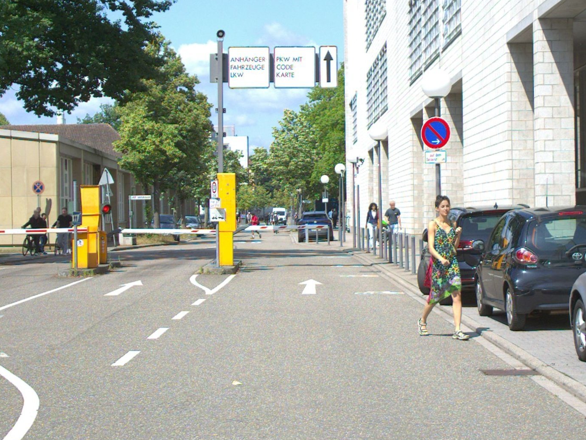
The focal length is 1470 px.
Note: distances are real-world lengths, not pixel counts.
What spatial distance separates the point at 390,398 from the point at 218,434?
2.40m

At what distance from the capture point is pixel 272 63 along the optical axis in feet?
120

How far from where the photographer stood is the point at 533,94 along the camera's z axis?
30.6 meters

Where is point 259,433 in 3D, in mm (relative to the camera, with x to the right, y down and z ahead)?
(-229, 1443, 9958)

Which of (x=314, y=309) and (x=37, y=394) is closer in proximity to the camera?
(x=37, y=394)

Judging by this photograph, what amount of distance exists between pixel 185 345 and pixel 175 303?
749 cm

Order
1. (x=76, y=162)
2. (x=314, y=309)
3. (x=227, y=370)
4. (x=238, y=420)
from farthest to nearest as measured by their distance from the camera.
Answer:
(x=76, y=162) → (x=314, y=309) → (x=227, y=370) → (x=238, y=420)

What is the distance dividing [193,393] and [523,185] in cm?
1934

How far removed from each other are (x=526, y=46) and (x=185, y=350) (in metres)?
16.6

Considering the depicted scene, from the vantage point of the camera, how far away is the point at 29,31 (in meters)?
42.4

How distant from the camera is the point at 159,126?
74.1 m

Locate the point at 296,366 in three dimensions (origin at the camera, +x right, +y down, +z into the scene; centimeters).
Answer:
(4, 142, 1432)

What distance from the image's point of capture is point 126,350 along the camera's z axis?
15936 millimetres

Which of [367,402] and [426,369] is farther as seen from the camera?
[426,369]

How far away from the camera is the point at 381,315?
826 inches

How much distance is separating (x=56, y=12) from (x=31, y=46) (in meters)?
10.3

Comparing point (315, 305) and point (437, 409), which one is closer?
point (437, 409)

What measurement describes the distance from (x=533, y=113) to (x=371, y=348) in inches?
604

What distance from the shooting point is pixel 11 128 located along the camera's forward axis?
210 feet

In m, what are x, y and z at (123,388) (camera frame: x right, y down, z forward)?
(-1.44, 1.43, 12.44)

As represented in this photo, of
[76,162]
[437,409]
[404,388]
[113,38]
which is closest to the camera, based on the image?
[437,409]

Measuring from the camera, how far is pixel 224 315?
68.5ft

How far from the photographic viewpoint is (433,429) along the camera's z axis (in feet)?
33.6
